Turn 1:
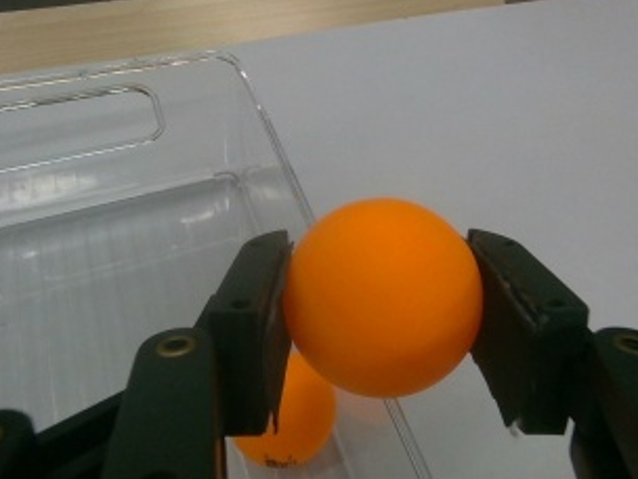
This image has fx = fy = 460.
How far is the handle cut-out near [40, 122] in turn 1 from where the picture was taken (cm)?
roughly 26.1 cm
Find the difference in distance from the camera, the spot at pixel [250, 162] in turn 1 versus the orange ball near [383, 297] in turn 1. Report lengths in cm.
roughly 19.3 cm
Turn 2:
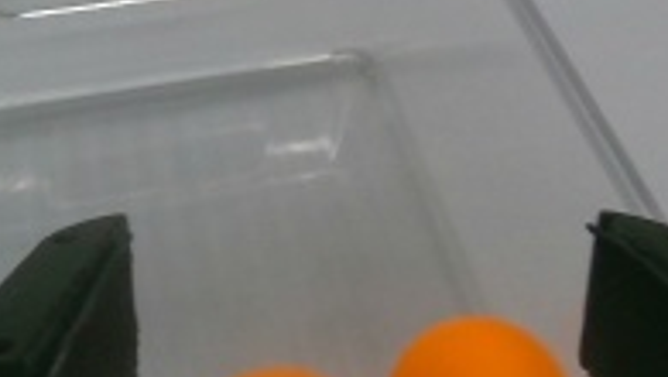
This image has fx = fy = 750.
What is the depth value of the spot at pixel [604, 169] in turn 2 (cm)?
roughly 24.3 cm
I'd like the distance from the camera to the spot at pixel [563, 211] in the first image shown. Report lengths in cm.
roughly 26.7 cm
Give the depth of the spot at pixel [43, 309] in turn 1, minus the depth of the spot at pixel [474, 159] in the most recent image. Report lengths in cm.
-3.3 cm
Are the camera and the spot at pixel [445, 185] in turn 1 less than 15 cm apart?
no
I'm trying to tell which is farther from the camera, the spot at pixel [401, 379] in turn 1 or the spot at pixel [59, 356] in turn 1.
the spot at pixel [59, 356] in turn 1
